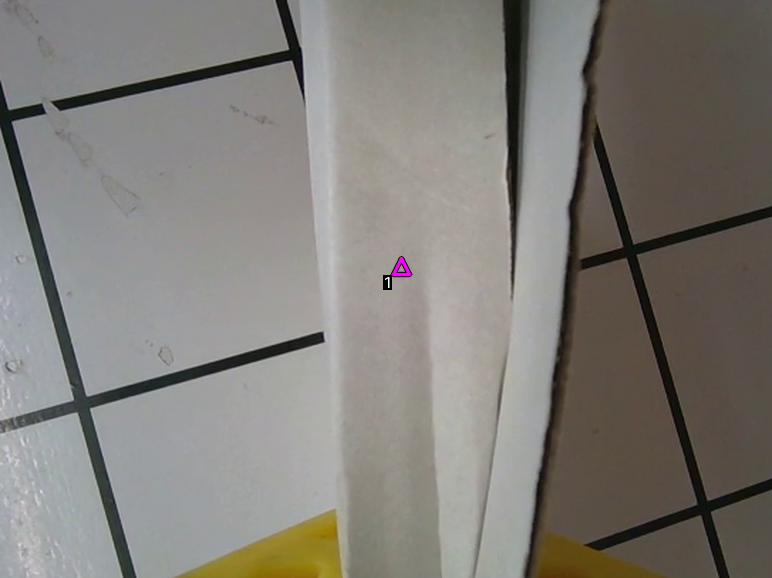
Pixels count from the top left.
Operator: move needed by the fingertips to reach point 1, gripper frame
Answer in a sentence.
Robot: The fingertips need to go 0.2 cm left, 5.1 cm up and 1.0 cm back.
